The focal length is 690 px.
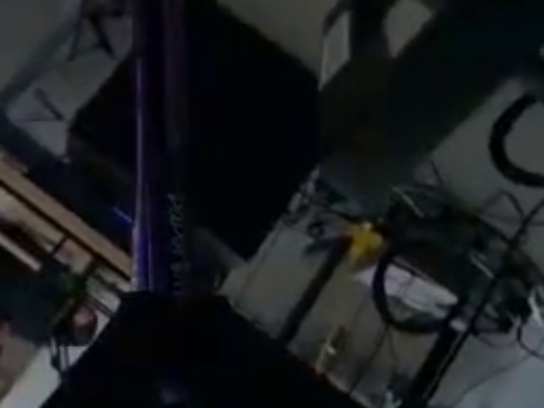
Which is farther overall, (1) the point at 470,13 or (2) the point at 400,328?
(2) the point at 400,328

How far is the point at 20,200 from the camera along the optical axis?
2155 millimetres

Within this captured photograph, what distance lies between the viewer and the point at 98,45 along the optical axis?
249.8 centimetres

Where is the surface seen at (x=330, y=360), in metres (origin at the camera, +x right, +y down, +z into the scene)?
(0.219, 0.630, 2.881)

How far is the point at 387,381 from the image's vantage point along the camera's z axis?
293.6 centimetres

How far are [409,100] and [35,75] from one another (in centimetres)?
248.9

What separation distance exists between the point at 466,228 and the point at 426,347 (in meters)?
0.62

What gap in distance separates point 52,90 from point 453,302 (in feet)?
5.08

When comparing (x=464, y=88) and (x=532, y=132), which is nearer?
(x=464, y=88)

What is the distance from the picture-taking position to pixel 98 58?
8.190 ft

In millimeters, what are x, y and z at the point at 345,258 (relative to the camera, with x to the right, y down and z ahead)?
(232, 184, 2438)

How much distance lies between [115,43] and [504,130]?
144.5 cm

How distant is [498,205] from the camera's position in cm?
209.3

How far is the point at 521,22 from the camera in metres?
0.13

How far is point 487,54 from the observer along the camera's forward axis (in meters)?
0.13

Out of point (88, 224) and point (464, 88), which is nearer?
point (464, 88)

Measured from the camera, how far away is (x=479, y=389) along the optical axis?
11.096ft
